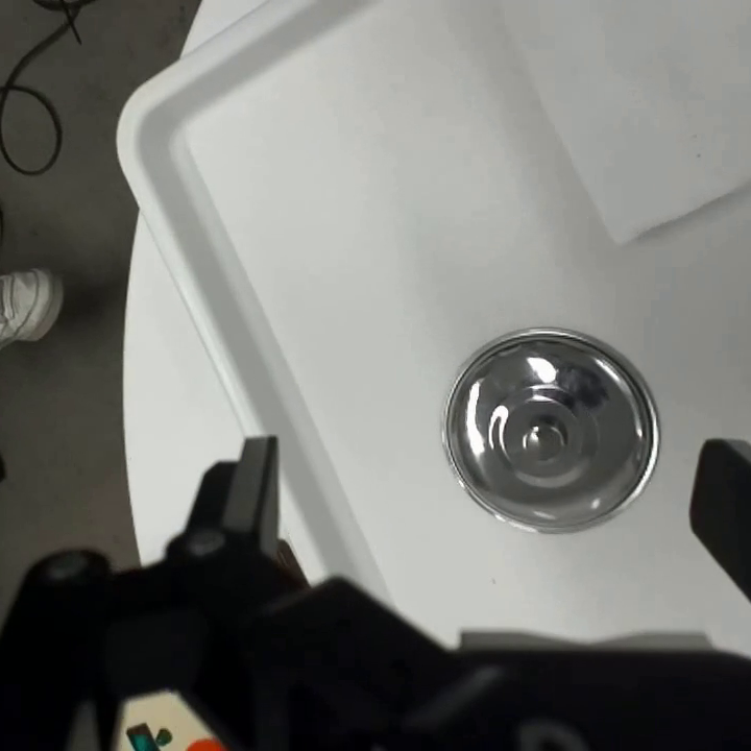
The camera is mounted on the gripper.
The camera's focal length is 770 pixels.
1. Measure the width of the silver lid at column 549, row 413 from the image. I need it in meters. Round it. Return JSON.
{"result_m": 0.09}
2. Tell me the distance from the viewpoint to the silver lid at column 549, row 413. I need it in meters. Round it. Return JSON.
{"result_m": 0.35}
